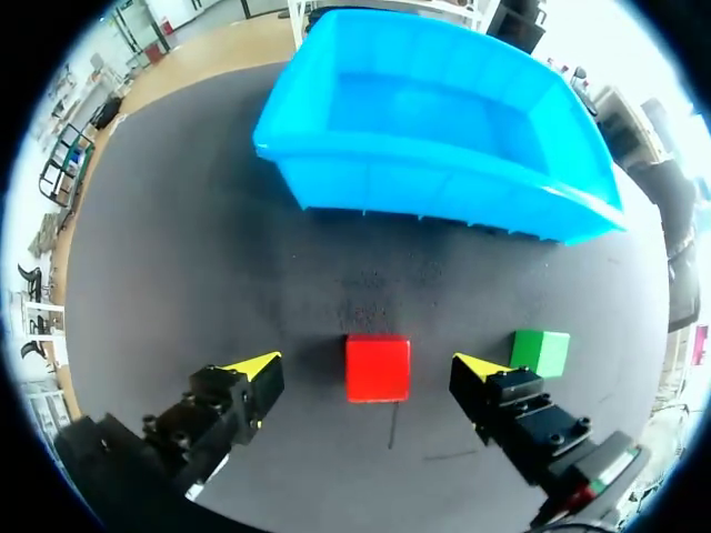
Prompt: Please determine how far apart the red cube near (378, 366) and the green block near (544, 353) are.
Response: Estimated: 4.0 inches.

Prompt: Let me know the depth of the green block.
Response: Depth: 4.1 inches.

